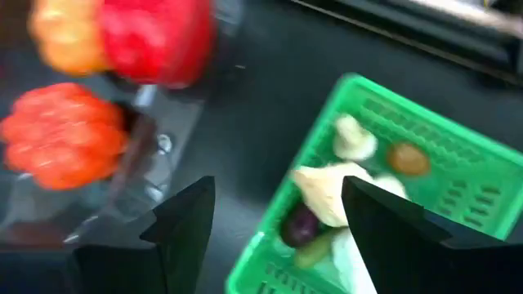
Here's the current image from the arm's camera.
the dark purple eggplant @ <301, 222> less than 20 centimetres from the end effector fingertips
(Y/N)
Y
